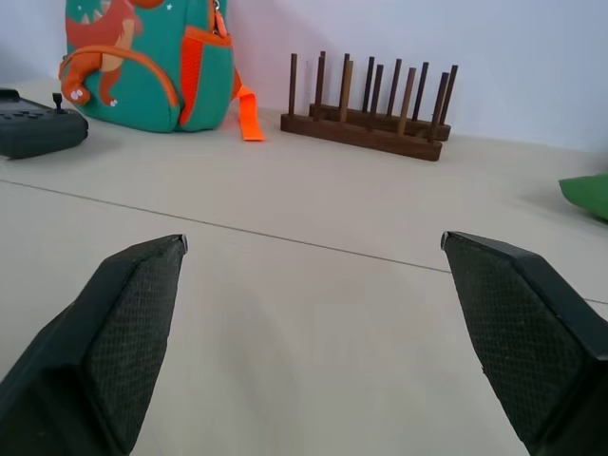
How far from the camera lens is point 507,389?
0.07 m

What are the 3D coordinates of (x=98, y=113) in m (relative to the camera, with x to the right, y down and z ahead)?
(-0.255, -0.146, 0.483)

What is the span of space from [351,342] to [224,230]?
133mm

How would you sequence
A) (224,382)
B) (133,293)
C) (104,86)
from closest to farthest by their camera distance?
(133,293) < (224,382) < (104,86)

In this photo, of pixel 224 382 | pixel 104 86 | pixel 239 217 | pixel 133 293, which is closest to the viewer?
pixel 133 293

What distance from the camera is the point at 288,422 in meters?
0.14

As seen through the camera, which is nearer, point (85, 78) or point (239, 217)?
point (239, 217)

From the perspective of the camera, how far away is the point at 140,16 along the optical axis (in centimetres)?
43.2

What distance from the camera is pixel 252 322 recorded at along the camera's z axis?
185 mm

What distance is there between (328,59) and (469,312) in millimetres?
568

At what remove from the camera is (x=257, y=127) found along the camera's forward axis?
0.52 meters

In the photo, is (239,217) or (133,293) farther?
(239,217)

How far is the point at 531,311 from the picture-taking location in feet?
0.22

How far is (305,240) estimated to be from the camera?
0.864 feet

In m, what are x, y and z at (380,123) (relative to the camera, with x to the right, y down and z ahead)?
(0.121, -0.149, 0.542)

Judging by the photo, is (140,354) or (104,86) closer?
(140,354)

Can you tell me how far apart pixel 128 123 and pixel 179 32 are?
12.8 centimetres

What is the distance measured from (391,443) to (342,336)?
2.18 inches

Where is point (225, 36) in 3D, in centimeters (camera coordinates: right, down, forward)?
(-8.2, -22.2, 43.7)

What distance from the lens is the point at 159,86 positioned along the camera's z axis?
0.44 metres

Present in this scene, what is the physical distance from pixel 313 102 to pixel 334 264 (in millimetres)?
441

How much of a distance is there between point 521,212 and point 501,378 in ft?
0.97

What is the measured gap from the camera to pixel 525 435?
6.8 centimetres
